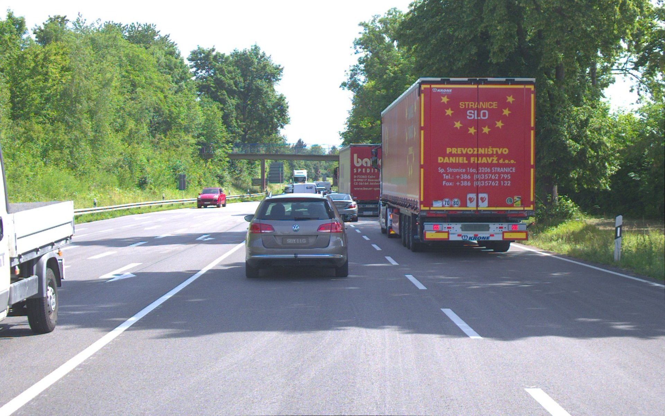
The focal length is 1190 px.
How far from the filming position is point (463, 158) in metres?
25.7

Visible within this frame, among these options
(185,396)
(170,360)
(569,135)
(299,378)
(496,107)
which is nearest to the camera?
(185,396)

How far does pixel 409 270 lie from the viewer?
72.6 ft

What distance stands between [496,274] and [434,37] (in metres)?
24.2

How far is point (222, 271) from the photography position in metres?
22.2

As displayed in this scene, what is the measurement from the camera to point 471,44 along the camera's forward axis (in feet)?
140

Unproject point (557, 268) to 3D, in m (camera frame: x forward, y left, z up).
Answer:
(23.17, -4.43, -1.25)

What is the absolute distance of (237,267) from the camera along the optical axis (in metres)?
23.3

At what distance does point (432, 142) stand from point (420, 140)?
3.89 metres

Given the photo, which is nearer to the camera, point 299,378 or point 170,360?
point 299,378

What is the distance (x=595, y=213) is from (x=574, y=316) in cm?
3027

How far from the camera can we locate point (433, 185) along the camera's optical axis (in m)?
25.7

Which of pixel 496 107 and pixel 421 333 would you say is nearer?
pixel 421 333

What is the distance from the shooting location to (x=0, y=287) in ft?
33.6

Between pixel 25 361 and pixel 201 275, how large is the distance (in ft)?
34.1

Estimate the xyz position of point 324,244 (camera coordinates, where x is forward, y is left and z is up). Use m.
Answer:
(19.13, 0.10, -0.66)

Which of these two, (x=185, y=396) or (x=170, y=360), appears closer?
(x=185, y=396)

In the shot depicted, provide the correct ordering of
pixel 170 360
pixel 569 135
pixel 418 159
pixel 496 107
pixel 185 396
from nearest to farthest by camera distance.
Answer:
pixel 185 396 < pixel 170 360 < pixel 496 107 < pixel 418 159 < pixel 569 135

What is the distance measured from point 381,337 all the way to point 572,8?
33851 mm

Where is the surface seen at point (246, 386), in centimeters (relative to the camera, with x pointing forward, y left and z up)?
(921, 65, -141)

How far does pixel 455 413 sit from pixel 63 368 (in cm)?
371

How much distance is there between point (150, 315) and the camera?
14.4 metres

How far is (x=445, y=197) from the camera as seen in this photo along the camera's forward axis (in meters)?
25.7
